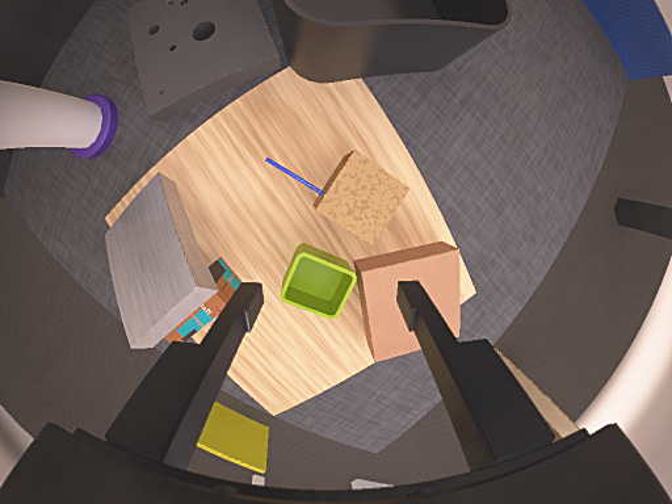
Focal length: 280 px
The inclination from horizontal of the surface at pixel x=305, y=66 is 90°.
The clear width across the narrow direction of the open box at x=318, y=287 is 5 centimeters.
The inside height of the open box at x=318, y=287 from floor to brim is 4 centimeters.
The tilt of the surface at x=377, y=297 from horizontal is 0°.
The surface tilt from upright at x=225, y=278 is 0°.
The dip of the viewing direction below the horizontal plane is 74°.
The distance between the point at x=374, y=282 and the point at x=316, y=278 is 7 centimeters.
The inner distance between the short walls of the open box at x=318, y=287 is 6 centimeters.
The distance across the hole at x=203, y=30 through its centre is 3 centimeters.
